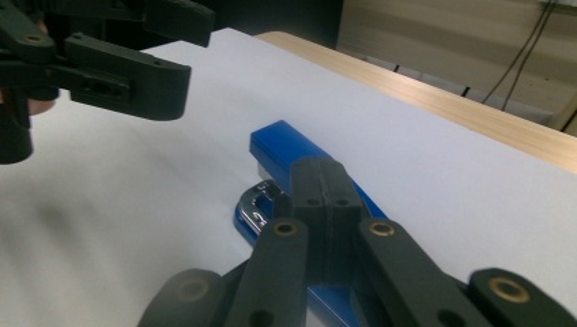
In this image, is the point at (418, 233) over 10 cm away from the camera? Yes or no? yes
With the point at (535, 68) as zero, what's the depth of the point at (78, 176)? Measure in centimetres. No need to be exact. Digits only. -85
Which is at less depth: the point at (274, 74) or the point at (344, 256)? point at (344, 256)
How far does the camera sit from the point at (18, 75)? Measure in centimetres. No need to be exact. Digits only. 10
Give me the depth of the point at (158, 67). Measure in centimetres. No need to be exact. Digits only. 10
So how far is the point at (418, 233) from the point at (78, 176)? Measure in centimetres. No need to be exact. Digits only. 24
